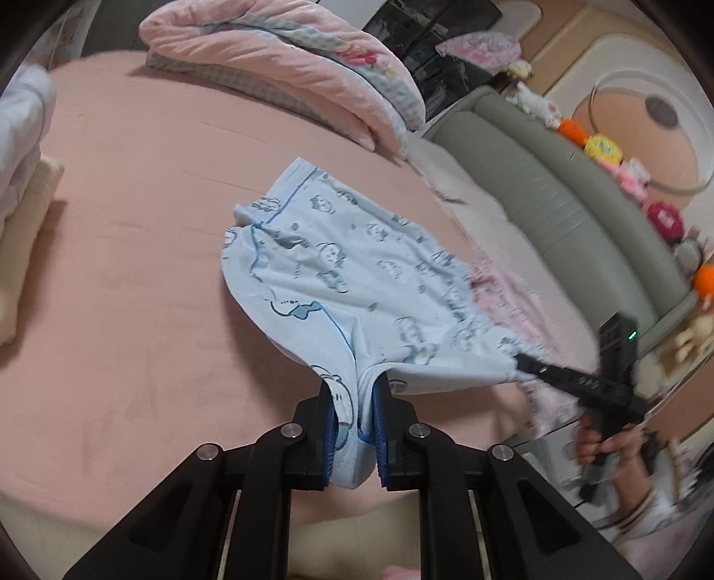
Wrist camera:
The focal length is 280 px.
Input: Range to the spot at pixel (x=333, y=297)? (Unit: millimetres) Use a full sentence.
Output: The photo places the spot at pixel (x=333, y=297) at a depth of 288 mm.
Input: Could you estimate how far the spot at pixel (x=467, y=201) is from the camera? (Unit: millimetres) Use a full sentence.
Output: Looking through the camera, the spot at pixel (x=467, y=201) is about 926 mm away.
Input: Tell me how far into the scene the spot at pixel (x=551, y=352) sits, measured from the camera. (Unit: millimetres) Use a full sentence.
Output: From where the picture was taken, the spot at pixel (x=551, y=352) is about 425 mm away.
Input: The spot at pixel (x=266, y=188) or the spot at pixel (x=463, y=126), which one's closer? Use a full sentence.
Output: Of the spot at pixel (x=463, y=126) and the spot at pixel (x=266, y=188), the shallower in depth is the spot at pixel (x=266, y=188).
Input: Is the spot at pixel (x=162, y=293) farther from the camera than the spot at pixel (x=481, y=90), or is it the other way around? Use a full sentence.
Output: Out of the spot at pixel (x=162, y=293) and the spot at pixel (x=481, y=90), the one further from the camera is the spot at pixel (x=481, y=90).
